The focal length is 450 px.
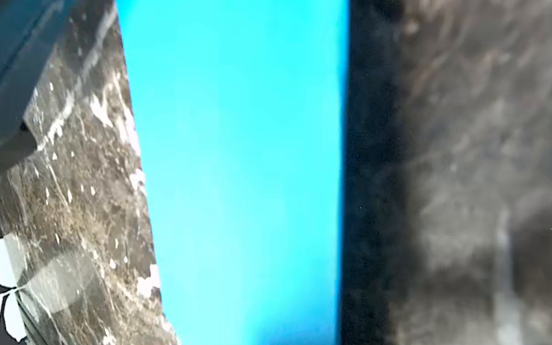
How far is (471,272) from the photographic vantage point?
6.8 cm

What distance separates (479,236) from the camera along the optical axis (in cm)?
6.5

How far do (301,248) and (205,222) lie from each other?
3.8 cm

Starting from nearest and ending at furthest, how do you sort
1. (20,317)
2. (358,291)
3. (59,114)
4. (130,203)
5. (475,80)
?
1. (475,80)
2. (358,291)
3. (130,203)
4. (59,114)
5. (20,317)

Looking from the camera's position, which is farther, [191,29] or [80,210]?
[80,210]

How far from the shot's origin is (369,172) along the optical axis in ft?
0.26

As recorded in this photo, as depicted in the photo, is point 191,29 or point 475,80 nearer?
point 475,80

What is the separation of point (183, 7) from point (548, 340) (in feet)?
0.28

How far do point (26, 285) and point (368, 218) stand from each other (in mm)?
508

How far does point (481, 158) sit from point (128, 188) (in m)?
0.14

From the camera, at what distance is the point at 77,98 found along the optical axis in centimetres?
19.4

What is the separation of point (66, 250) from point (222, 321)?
0.671 ft

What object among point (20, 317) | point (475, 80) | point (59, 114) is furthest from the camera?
point (20, 317)

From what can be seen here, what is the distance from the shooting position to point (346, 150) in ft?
0.26

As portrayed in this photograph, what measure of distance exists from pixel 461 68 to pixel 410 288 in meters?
0.04

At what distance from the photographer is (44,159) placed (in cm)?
27.3

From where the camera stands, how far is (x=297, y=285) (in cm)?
8.8

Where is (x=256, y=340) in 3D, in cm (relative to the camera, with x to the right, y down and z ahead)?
(-0.5, 3.7, 10.7)

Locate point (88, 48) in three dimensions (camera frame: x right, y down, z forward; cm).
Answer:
(-7.0, -4.3, 16.8)

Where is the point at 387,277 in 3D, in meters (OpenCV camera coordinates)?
(0.020, 0.018, 0.081)

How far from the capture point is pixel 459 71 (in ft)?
0.20

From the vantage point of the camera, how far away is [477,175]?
0.06 metres
